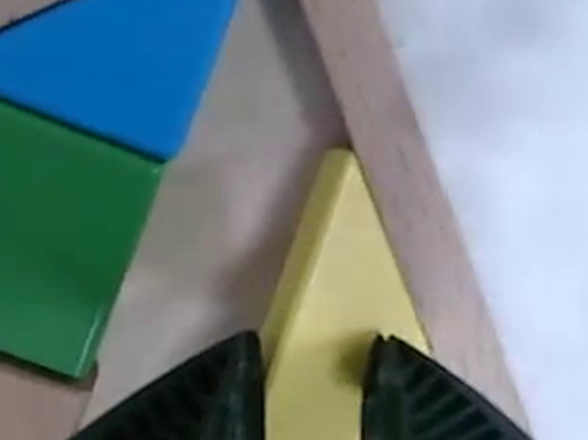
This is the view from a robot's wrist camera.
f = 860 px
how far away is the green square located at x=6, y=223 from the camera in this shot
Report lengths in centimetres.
12.4

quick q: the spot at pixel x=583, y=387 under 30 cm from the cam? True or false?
true

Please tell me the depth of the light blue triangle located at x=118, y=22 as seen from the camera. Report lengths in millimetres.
116

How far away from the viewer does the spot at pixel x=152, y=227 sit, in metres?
0.130

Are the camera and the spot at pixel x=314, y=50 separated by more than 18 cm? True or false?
false

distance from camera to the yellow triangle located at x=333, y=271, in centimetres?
12.6

